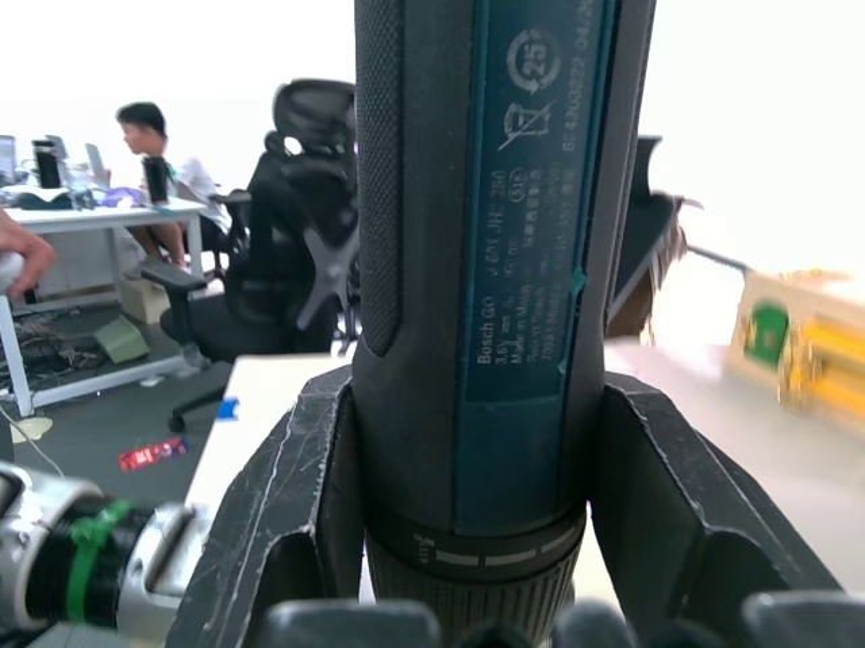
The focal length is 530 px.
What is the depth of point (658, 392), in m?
0.08
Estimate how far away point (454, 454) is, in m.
0.07
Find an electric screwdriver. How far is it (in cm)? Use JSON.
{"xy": [496, 127], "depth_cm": 5.7}
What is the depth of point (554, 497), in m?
0.08
